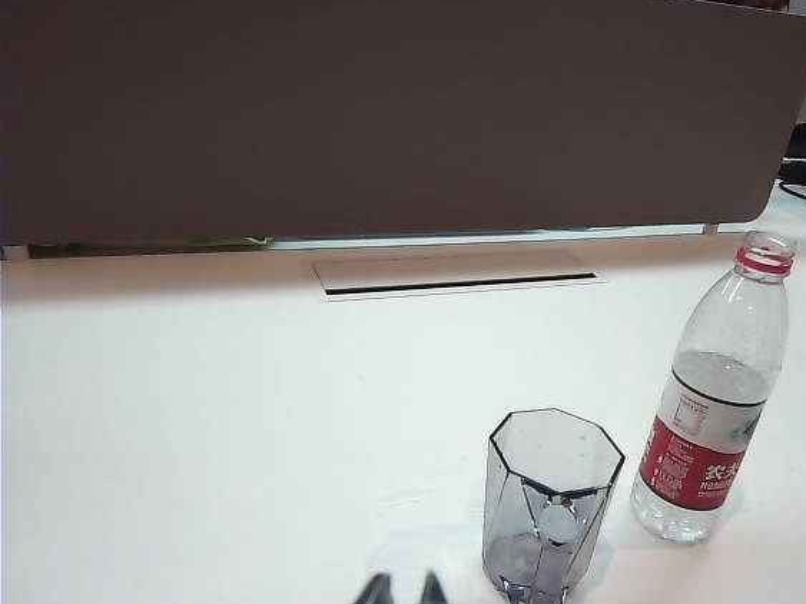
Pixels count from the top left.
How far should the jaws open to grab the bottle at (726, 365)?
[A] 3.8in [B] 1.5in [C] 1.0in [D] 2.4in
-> [D] 2.4in
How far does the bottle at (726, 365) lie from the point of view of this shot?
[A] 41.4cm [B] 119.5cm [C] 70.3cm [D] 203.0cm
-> [A] 41.4cm
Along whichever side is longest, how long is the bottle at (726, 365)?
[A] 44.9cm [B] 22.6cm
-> [B] 22.6cm
